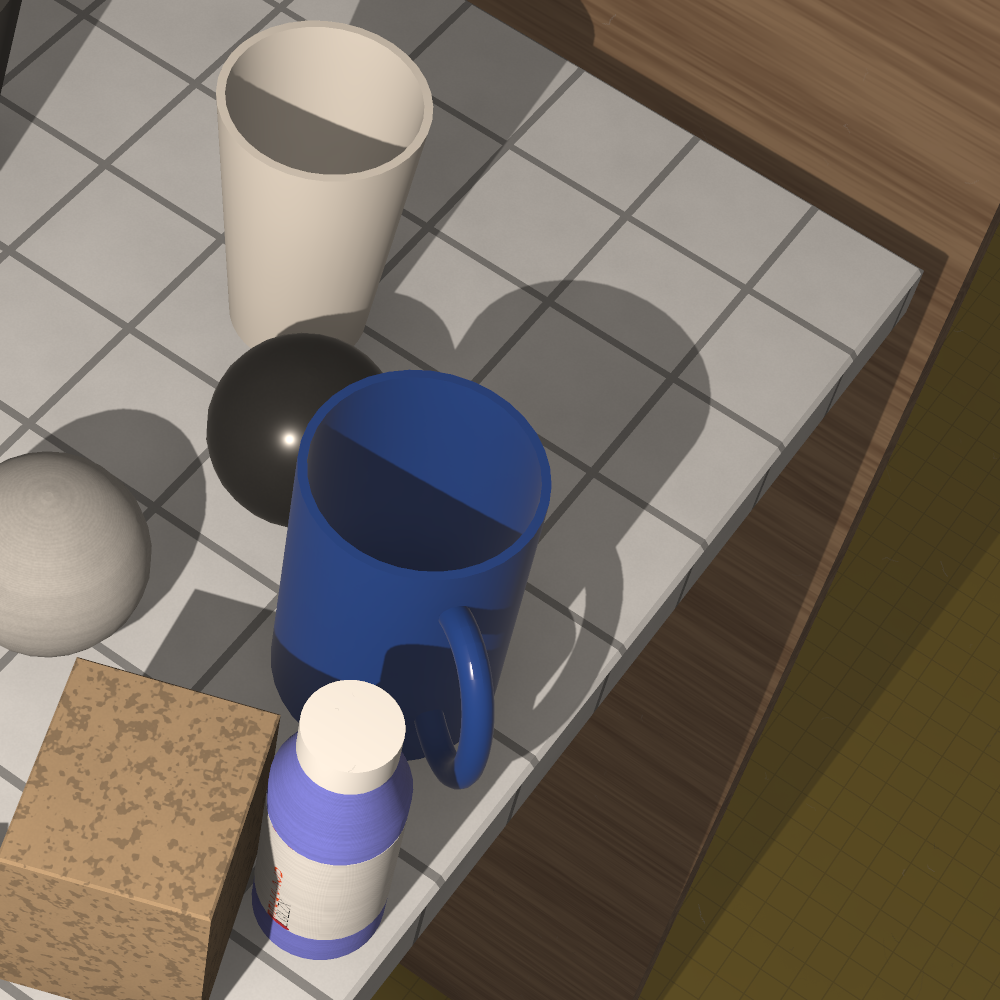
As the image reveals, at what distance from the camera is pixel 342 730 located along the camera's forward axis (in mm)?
722

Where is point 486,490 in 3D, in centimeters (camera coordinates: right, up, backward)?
(-0.4, 0.3, -83.0)

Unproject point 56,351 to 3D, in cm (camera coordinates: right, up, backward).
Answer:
(-15.9, 5.3, -92.1)

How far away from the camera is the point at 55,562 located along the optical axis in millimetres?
801

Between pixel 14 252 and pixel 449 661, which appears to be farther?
pixel 14 252

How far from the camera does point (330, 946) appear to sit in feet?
2.609

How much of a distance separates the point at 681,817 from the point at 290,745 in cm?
74.2

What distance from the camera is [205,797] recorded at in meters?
0.737

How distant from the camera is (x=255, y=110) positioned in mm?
889

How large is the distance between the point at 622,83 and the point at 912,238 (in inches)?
5.55

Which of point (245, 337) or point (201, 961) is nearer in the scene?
point (201, 961)

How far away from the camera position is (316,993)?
797 mm

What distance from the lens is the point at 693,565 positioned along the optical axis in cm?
91.2

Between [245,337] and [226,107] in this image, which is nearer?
[226,107]

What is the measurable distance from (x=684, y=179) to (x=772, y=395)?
107 millimetres

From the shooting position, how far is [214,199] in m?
0.972

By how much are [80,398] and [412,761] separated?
0.600 ft
